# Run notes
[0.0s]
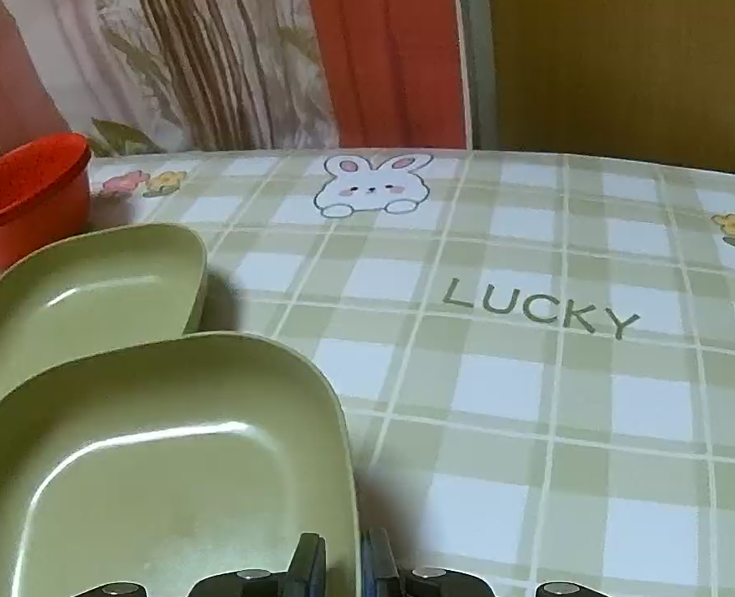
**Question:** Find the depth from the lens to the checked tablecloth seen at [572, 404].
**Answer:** 24.4 centimetres

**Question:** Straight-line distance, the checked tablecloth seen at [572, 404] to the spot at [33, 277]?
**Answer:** 30.6 centimetres

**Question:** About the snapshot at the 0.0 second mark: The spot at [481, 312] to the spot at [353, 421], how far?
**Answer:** 8.6 centimetres

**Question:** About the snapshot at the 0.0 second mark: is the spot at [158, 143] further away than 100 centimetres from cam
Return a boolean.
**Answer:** False

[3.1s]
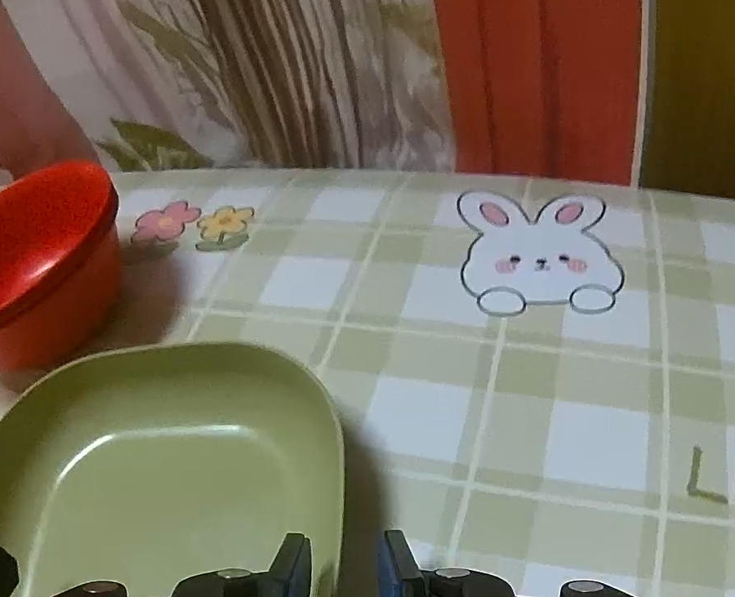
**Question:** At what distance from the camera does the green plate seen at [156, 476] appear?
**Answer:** 20.1 centimetres

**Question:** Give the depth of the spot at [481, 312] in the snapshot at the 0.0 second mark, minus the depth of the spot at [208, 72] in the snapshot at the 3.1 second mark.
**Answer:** -7.8 centimetres

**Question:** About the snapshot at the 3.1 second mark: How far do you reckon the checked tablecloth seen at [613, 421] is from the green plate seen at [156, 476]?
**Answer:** 16.5 centimetres

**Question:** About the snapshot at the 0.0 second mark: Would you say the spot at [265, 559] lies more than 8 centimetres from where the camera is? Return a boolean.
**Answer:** True

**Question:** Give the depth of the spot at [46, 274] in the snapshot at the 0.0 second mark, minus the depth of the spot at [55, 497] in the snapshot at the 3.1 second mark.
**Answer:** 13.6 centimetres

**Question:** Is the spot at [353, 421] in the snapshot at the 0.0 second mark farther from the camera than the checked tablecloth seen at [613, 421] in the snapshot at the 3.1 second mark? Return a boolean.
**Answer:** True

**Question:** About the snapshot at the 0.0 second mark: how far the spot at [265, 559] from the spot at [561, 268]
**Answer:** 22.0 centimetres

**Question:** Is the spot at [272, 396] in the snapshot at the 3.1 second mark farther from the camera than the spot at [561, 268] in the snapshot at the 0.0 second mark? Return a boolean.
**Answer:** False

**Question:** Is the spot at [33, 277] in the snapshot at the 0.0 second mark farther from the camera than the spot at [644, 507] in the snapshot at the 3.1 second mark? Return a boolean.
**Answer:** True

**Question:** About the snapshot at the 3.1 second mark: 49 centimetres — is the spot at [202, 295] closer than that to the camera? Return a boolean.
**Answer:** True

